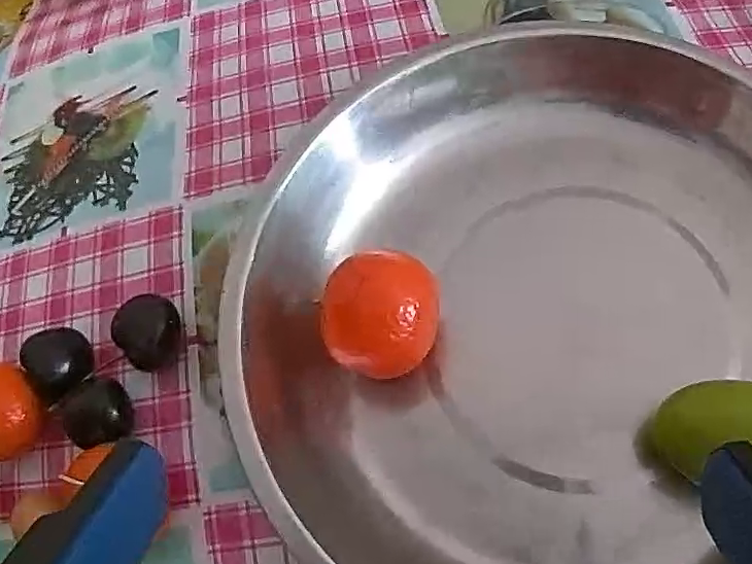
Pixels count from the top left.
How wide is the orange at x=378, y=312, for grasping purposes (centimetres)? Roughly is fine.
about 4 centimetres
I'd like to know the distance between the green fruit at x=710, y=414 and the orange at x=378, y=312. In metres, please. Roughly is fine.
about 0.10 metres
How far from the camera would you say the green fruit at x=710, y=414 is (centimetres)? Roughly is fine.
about 17 centimetres
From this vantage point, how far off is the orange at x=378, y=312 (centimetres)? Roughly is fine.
about 18 centimetres
